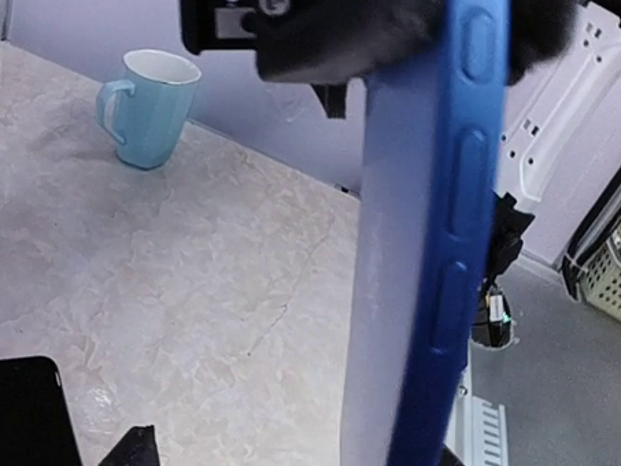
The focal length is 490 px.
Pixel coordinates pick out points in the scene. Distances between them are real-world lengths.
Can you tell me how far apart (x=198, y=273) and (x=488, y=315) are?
0.327 m

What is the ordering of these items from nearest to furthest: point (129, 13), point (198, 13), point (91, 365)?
point (198, 13) < point (91, 365) < point (129, 13)

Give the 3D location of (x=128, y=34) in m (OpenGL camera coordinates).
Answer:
(-0.271, 0.297, -0.649)

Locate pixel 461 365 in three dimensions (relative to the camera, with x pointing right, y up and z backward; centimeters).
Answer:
(1.8, -1.6, -5.6)

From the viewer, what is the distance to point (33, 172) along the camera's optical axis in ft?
1.383

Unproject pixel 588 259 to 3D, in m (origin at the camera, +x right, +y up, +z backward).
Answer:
(0.430, -0.045, -0.666)

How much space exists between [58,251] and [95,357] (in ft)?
0.357

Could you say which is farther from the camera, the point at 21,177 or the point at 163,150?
the point at 163,150

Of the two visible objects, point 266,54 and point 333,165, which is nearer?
point 266,54

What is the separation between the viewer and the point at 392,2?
4.4cm

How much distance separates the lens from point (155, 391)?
0.311 metres

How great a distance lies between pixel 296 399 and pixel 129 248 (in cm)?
19.2

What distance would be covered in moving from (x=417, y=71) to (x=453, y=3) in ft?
0.038

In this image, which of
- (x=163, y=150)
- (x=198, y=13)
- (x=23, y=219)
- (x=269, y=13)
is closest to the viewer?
(x=269, y=13)

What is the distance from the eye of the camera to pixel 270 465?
0.994ft

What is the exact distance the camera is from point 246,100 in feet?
2.208

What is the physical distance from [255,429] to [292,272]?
0.587 feet

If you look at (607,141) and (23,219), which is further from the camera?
(607,141)

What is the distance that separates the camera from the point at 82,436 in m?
0.263

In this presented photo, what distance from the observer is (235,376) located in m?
0.348

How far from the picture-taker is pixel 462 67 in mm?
43

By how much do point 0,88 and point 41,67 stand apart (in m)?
0.091

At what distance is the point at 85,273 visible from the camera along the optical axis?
36.1 cm
